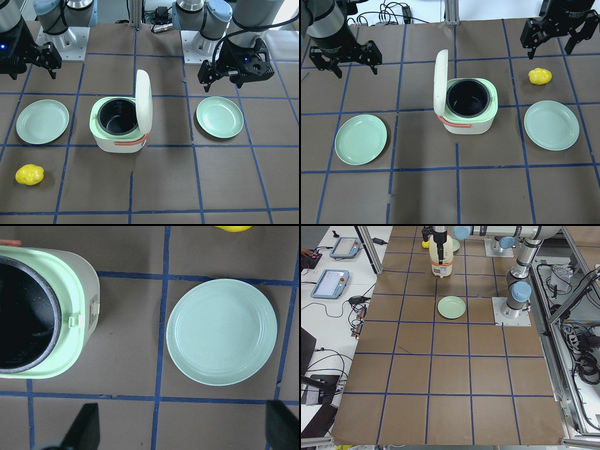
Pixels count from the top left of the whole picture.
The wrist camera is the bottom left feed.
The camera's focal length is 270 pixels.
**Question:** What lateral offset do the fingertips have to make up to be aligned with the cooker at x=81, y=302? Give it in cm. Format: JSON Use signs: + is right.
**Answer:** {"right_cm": -10.6}

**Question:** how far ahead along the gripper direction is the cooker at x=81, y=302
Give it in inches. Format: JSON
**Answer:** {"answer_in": 6.8}

